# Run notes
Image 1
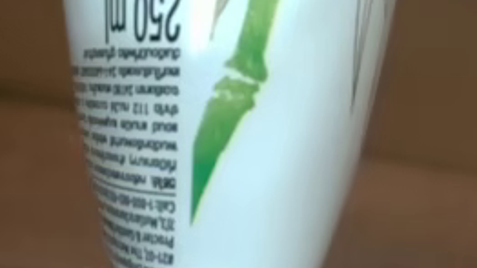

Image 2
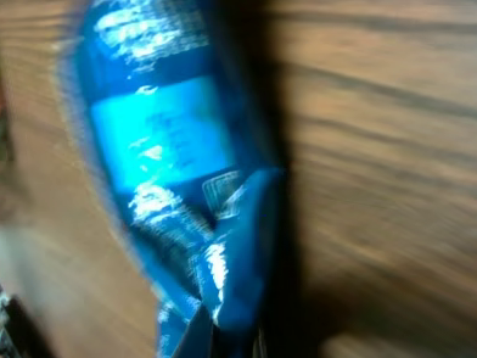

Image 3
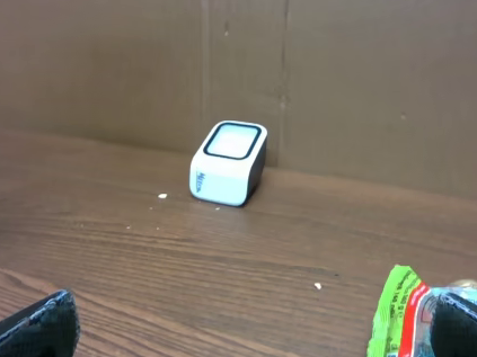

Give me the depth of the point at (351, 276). 15.3 inches.
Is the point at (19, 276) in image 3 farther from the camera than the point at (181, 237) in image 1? Yes.
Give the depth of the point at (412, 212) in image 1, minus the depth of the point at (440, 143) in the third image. -3.0 inches.
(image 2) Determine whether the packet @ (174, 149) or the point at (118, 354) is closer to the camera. The packet @ (174, 149).
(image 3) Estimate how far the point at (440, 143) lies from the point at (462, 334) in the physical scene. 21.3 inches.
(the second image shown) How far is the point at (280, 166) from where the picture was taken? 3.4 inches.
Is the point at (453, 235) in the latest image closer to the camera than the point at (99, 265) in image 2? No.
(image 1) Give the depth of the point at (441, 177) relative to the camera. 19.6 inches.
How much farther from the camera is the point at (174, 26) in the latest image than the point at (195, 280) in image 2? 21.3 inches.
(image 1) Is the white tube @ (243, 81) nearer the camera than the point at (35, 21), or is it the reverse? The white tube @ (243, 81).
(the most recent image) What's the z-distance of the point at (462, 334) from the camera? 3.1 inches.
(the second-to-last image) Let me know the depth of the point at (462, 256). 2.5 inches.
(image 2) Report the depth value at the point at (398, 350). 3.1 inches.
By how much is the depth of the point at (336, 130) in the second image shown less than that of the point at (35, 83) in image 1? 17.9 inches.
